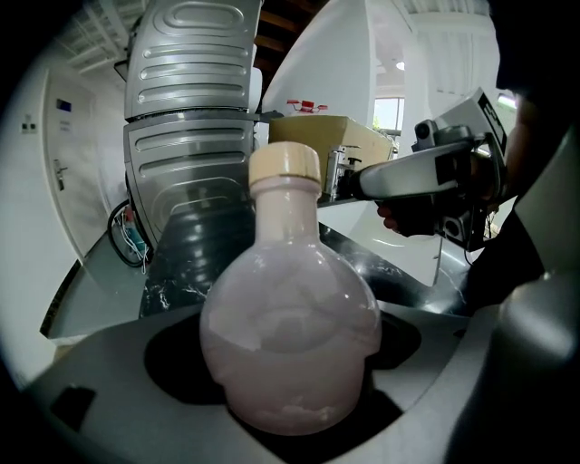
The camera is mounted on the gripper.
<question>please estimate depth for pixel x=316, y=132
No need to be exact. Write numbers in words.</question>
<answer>four hundred seventy-four millimetres</answer>
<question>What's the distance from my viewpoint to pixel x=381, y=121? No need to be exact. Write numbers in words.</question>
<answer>two thousand nine hundred eighty-two millimetres</answer>
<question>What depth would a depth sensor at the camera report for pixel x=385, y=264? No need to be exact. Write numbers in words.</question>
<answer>one hundred fifty-nine millimetres</answer>
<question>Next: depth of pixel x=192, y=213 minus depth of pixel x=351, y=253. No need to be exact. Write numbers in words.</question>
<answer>ninety-six millimetres</answer>
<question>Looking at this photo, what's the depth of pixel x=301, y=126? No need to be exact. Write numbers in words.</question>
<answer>five hundred eighteen millimetres</answer>
